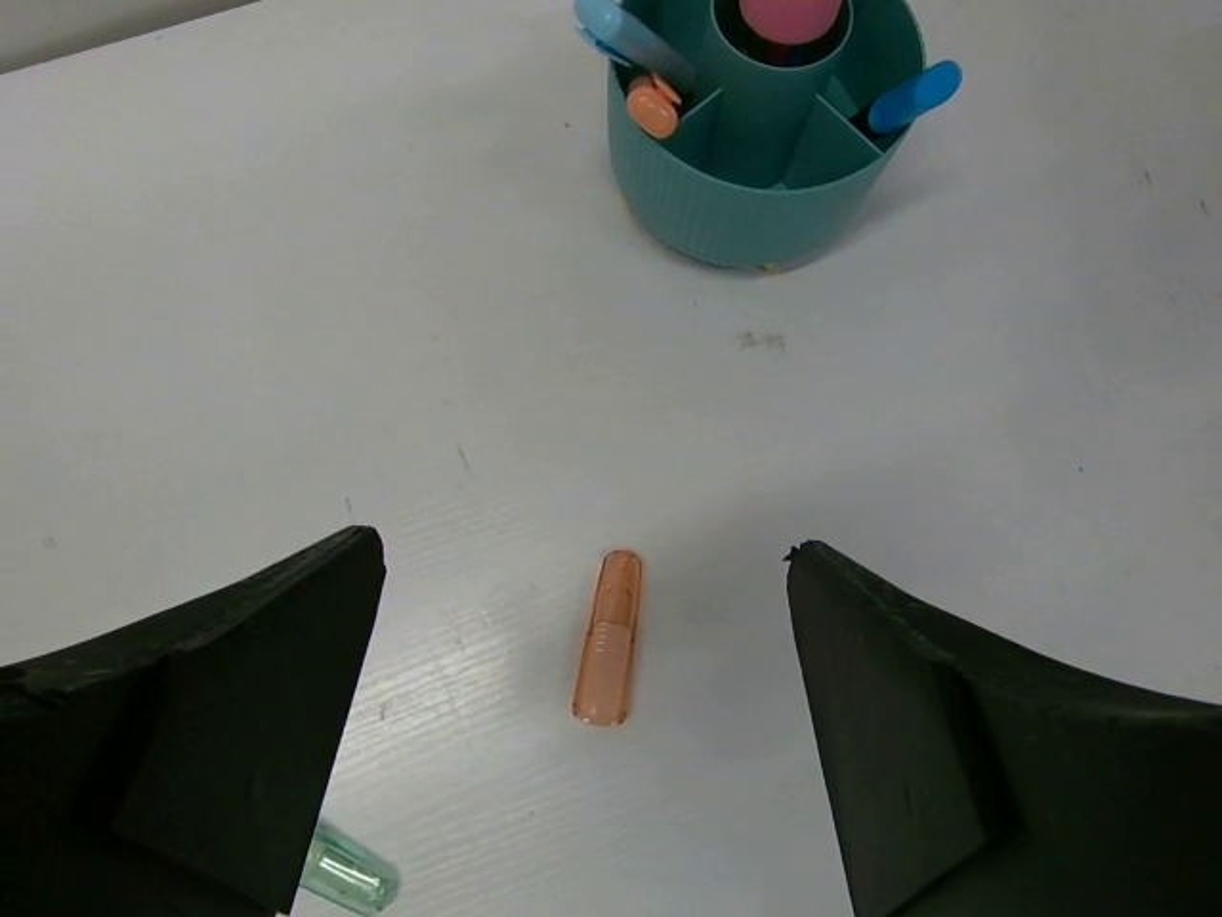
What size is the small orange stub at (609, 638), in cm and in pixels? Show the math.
Actual size ≈ 8.5 cm
Opposite edges: (597, 725), (622, 551)
Size in pixels = sqrt((622 - 597)^2 + (725 - 551)^2) = 176 px
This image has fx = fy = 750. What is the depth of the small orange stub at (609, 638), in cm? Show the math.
Distance = focal length * actual size / size in pixels = 750 * 8.5 / 176 = 36.2 cm
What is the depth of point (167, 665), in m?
0.08
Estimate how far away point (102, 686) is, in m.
0.07
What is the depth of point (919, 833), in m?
0.09
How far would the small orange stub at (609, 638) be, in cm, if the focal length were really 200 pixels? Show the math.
Distance = focal length * actual size / size in pixels = 200 * 8.5 / 176 = 9.7 cm
